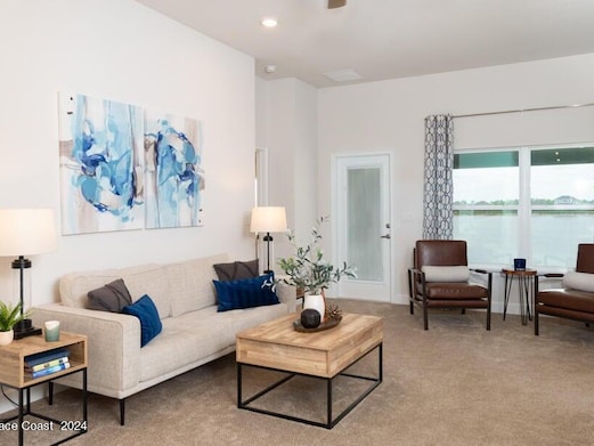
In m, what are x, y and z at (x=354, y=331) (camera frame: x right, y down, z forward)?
(0.38, 0.72, 3.38)

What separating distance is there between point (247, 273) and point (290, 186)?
212 centimetres

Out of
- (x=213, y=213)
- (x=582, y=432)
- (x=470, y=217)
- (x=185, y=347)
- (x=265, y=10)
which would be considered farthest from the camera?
(x=470, y=217)

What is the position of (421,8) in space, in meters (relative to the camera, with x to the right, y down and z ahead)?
(1.05, -1.82, 4.28)

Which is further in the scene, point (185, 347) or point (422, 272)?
point (422, 272)

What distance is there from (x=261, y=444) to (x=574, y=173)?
15.8 feet

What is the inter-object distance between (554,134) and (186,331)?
15.4ft

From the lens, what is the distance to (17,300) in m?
3.36

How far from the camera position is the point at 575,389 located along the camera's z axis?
355 centimetres

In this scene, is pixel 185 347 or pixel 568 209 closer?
pixel 185 347

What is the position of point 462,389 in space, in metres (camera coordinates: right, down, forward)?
(1.17, 1.18, 3.57)

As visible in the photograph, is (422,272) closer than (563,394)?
No

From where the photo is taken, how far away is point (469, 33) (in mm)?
4894

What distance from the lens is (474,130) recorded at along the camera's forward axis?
621 centimetres

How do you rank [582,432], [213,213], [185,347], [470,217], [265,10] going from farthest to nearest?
[470,217]
[213,213]
[265,10]
[185,347]
[582,432]

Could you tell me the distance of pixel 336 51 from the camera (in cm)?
546

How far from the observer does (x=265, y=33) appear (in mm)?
4888

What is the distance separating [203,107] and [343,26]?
1538 millimetres

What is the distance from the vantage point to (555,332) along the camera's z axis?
513 centimetres

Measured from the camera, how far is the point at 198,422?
308 cm

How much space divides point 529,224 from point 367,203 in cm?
207

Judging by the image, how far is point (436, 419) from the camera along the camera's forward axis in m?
3.08

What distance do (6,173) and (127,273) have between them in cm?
107
